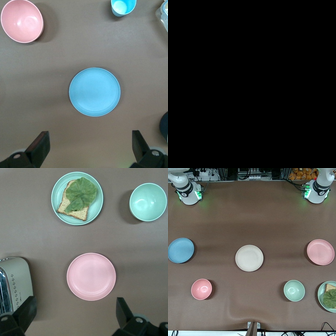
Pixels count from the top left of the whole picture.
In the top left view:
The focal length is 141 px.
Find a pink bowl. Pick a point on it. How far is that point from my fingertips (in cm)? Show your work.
Where the fingertips would meet: at (91, 132), depth ≈ 16.4 cm
Pink bowl: at (22, 20), depth ≈ 49.6 cm
Ahead = object depth - fingertip depth = 49.6 - 16.4 = 33.2 cm
Right of the fingertips ≈ -27.0 cm
Down from the fingertips ≈ -27.7 cm
Distance = sqrt(ahead^2 + right^2 + down^2) = sqrt(33.2^2 + (-27.0)^2 + (-27.7)^2) = 51.0 cm
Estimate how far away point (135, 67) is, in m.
0.551
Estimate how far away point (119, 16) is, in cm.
50.6
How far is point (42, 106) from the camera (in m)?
0.581
